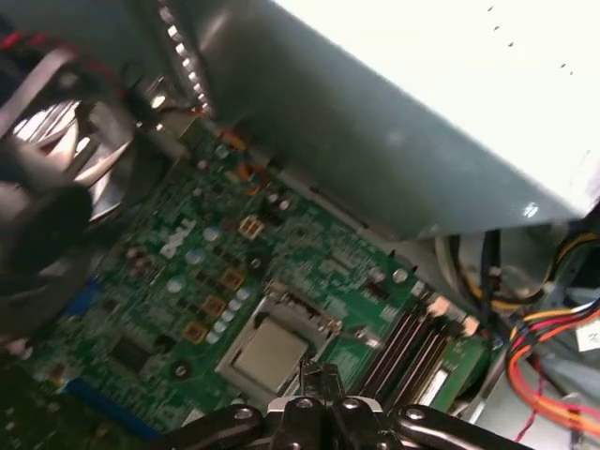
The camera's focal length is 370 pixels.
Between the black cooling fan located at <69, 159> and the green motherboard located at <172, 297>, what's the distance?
approx. 11.4 cm
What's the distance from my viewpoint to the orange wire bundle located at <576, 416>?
approx. 18.3 cm
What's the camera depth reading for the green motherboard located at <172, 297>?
approx. 21.4 cm
